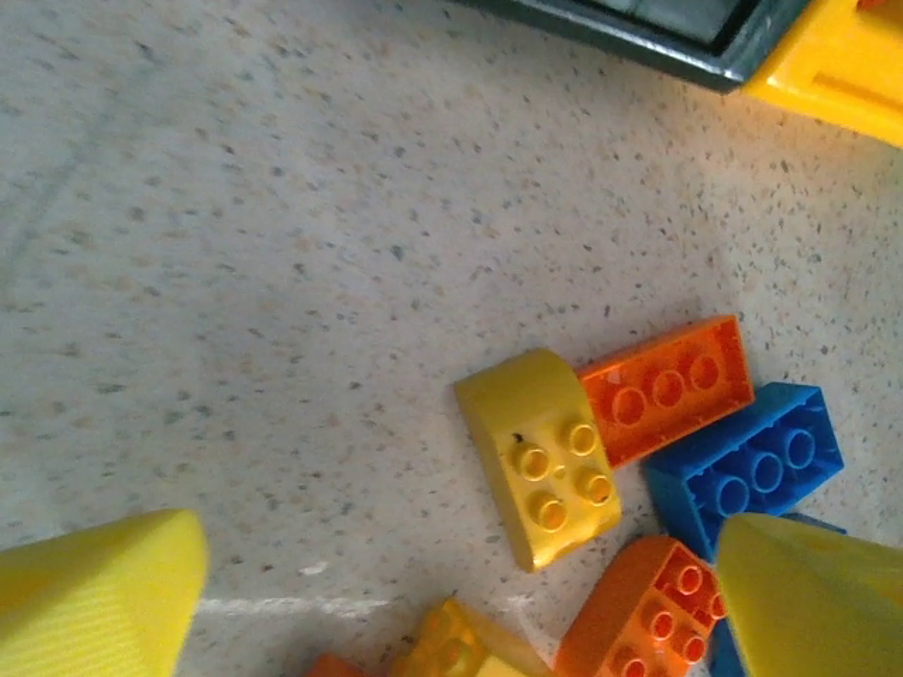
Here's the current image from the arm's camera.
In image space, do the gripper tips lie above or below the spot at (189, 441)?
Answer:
below
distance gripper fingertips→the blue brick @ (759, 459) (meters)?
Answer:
0.129 m
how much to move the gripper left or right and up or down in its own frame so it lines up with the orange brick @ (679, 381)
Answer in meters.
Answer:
0.071 m right; 0.021 m down
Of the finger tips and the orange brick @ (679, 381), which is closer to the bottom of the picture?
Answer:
the finger tips
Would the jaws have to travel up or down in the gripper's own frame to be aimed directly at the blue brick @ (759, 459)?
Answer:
down
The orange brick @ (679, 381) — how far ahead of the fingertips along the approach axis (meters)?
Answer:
0.086 m
